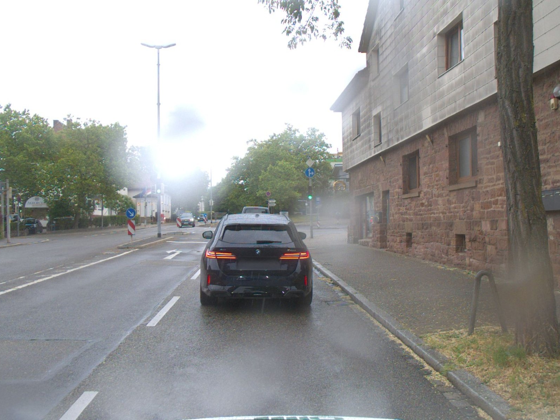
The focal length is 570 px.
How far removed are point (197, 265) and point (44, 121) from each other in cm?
5268

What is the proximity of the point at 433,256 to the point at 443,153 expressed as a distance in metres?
2.70

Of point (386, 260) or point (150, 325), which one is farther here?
point (386, 260)

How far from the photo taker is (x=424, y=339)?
678cm

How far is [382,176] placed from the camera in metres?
21.2

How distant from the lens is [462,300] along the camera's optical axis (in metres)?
9.14

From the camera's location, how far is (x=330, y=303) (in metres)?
9.13

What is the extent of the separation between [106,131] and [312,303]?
5131cm

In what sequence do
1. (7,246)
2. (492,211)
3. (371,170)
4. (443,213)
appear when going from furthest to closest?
(7,246), (371,170), (443,213), (492,211)

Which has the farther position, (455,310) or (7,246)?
(7,246)

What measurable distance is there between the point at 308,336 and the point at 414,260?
816cm

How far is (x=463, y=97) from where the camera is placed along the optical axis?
517 inches

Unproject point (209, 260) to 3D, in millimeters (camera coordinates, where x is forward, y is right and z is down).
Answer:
(8556, -1063, 733)

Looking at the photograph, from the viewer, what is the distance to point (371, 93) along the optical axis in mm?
21276

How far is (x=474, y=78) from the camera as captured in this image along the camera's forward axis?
12413mm

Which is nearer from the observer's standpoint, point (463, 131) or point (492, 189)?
point (492, 189)

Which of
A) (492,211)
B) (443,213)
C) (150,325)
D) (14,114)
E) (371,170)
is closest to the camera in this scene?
(150,325)

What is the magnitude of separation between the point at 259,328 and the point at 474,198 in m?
7.05

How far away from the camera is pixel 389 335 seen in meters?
7.43

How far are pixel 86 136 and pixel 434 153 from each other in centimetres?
4938

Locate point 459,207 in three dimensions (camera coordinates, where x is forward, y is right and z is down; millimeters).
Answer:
(14157, 4459, -71)

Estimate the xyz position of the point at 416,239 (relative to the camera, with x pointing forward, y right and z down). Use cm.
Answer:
(1704, 410, 84)

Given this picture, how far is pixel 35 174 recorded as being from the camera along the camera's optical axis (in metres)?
56.8
